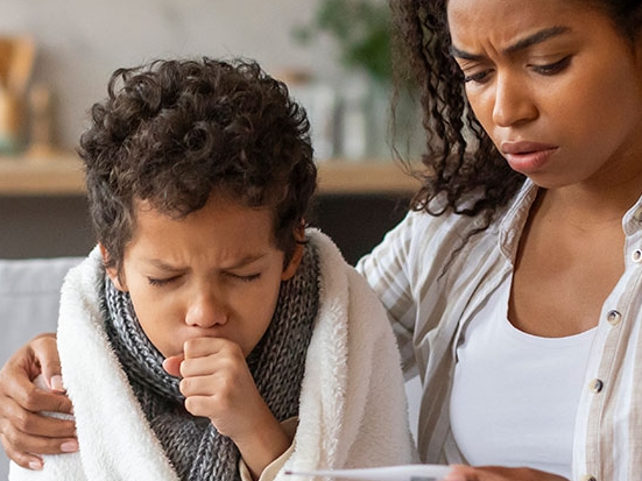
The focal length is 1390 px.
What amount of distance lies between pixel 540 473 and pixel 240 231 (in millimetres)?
328

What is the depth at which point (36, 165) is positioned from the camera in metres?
3.47

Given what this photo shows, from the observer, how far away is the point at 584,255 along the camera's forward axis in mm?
1412

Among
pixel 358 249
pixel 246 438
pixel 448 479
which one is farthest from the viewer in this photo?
pixel 358 249

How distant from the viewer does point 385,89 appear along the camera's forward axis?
13.3 ft

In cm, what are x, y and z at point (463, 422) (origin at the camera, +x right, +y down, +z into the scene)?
(15, 19, 144)

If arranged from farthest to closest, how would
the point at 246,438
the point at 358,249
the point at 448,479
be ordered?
the point at 358,249 → the point at 246,438 → the point at 448,479

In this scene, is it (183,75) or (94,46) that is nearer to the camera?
(183,75)

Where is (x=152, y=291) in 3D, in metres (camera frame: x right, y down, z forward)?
(-0.15, 0.05, 1.24)

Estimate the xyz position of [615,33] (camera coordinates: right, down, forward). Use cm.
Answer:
(26, -19, 125)

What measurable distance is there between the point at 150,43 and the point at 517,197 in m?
2.92

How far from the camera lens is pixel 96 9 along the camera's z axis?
4264mm

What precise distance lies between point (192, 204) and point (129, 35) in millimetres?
3189

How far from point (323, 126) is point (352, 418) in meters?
2.75

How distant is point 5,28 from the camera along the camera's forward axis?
13.9 ft

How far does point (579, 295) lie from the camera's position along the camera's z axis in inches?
54.5

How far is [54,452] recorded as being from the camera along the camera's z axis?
4.46 ft

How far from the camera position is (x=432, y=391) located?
153cm

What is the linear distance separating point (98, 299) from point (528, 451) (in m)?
0.45

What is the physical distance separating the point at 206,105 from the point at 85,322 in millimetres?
260

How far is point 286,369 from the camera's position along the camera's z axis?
4.41 ft

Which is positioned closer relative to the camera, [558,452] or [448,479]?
[448,479]

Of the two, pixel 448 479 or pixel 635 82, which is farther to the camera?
pixel 635 82
